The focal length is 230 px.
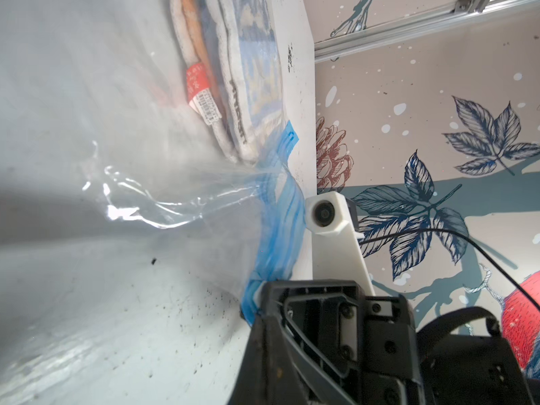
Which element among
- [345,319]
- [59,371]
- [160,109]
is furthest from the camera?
[345,319]

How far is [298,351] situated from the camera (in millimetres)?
115

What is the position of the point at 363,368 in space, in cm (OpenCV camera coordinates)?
(5.6, 9.2, 13.9)

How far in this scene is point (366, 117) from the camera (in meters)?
0.686

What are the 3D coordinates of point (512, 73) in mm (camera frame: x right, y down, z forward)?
(591, -295, 564)

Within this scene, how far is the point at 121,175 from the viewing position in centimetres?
10.6

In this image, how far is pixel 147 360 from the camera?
12.1 cm

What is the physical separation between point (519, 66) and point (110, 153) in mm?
868

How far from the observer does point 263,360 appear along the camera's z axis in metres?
0.072

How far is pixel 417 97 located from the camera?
638 millimetres

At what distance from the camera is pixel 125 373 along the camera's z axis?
0.359 feet

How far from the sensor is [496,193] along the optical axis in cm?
55.4

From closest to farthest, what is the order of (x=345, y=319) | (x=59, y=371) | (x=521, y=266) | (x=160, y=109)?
(x=59, y=371) → (x=160, y=109) → (x=345, y=319) → (x=521, y=266)

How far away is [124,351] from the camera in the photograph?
0.109m

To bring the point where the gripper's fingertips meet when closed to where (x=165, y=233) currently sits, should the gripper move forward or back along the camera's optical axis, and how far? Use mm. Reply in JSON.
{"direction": "forward", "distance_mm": 36}

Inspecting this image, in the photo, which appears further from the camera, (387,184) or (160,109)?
(387,184)

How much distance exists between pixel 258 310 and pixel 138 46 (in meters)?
0.140

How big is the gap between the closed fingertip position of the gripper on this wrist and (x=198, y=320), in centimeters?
8.7

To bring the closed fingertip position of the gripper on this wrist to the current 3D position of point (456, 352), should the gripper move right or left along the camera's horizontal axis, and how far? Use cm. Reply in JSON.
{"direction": "right", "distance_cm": 13.7}

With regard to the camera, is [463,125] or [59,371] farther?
[463,125]

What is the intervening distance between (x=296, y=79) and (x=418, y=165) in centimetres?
40.5

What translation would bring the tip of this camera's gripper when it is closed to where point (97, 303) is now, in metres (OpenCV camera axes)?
(-0.072, -0.007, 0.001)

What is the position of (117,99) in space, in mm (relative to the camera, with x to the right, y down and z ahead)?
(-71, -45, 103)

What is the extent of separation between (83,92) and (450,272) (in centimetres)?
75.6

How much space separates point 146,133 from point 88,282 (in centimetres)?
7.1

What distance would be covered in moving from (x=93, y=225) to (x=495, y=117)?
2.658 ft

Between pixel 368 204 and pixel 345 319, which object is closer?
pixel 345 319
